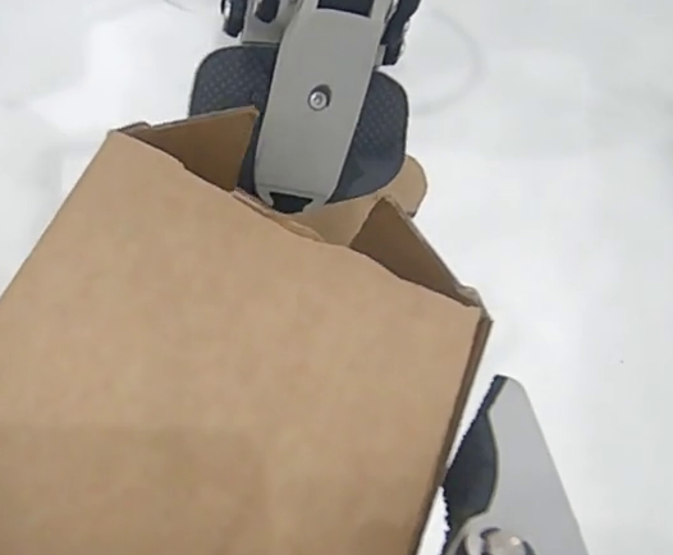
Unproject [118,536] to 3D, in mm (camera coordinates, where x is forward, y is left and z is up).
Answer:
(86, 32, -40)

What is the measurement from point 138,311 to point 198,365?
0.54 inches

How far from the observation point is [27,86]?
0.683ft

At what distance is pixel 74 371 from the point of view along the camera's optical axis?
0.304ft

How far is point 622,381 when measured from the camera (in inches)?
9.40

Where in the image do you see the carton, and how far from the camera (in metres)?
[215,358], 0.101 metres

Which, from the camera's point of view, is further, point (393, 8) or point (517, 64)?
point (517, 64)

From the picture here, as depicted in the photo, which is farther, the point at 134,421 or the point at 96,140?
the point at 96,140

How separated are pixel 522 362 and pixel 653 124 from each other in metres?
0.15

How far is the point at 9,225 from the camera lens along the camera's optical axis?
0.593 ft

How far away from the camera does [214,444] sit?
0.313 feet

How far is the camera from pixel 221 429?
97mm

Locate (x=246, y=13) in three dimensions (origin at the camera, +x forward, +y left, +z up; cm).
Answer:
(17.2, 2.4, 7.1)

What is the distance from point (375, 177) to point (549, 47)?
7.11 inches

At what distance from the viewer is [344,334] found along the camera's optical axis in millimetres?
111

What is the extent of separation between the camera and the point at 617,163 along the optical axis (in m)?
0.29

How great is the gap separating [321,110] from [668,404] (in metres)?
0.18
